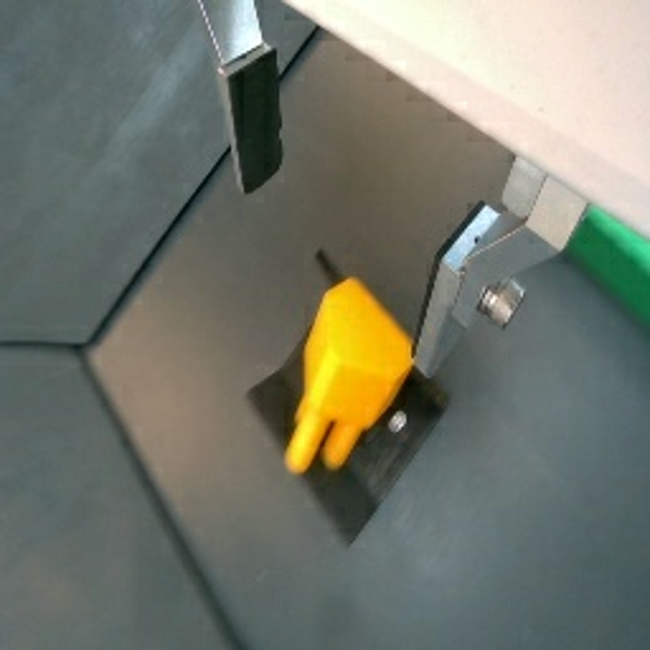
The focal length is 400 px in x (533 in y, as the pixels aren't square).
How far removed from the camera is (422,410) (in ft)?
1.033

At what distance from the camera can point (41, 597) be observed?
0.977 ft

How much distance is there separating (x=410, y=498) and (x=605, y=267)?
19.5 centimetres

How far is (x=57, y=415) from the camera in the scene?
1.229 feet

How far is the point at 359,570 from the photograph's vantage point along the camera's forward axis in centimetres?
31.4

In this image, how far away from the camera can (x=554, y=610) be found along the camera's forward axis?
276 mm

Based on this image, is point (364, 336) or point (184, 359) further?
point (184, 359)

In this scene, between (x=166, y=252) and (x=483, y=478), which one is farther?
(x=166, y=252)

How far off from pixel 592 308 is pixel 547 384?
0.186ft

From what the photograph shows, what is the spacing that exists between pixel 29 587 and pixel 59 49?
1.113ft

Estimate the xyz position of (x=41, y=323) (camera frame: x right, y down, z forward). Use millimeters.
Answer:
(-279, -1, 397)

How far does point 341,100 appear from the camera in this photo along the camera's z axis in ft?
1.278

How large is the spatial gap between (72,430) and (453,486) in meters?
0.344

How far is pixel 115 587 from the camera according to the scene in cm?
31.5

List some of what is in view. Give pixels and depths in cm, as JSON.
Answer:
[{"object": "board", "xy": [618, 257], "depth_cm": 27.1}, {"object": "fixture", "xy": [338, 491], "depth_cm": 30.4}]

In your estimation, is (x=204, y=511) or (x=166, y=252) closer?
(x=204, y=511)

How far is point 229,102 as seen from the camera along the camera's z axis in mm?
139

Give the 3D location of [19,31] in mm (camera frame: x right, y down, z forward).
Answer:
(-259, -191, 342)
